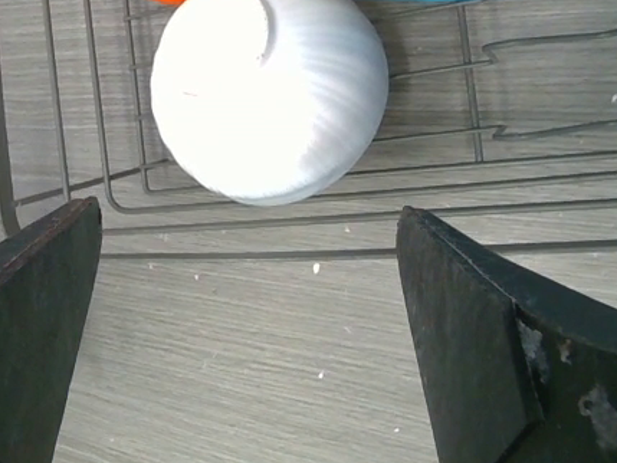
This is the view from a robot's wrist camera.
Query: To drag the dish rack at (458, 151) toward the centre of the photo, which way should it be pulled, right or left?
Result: Left
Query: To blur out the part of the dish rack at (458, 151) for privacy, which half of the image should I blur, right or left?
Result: Right
